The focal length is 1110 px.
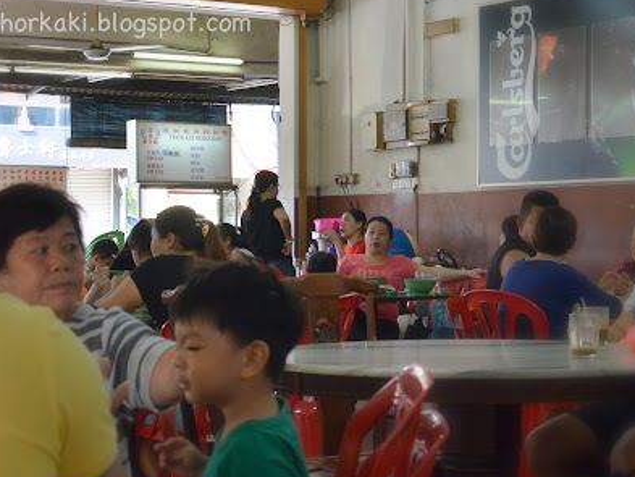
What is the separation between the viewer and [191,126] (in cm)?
1016

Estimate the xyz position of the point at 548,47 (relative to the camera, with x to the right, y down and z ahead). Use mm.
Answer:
(1501, -1240, 7097)

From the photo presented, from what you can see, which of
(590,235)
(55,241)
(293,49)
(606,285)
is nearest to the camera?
(55,241)

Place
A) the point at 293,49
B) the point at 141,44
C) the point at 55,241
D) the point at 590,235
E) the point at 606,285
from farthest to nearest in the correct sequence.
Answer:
1. the point at 141,44
2. the point at 293,49
3. the point at 590,235
4. the point at 606,285
5. the point at 55,241

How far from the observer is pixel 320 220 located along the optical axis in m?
8.86

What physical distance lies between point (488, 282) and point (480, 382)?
8.92ft

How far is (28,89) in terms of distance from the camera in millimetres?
13241

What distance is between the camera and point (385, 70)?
29.0 ft

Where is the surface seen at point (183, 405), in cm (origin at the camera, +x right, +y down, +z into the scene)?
(-40, 49, 333)

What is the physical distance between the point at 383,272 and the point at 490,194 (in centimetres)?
173

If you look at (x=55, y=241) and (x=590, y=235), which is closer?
(x=55, y=241)

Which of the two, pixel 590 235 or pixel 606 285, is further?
pixel 590 235

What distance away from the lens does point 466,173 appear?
316 inches

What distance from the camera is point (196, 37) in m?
11.1

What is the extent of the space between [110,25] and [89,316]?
362 inches

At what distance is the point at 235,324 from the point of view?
1756 mm

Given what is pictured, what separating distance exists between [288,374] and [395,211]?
6.24 metres

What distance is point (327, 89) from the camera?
375 inches

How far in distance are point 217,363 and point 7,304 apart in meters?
0.73

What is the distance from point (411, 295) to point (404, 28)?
3646 mm

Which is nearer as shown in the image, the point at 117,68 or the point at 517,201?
the point at 517,201

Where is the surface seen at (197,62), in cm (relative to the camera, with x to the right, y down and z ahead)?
(-122, -179, 1133)

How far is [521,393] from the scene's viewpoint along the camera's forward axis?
226 cm
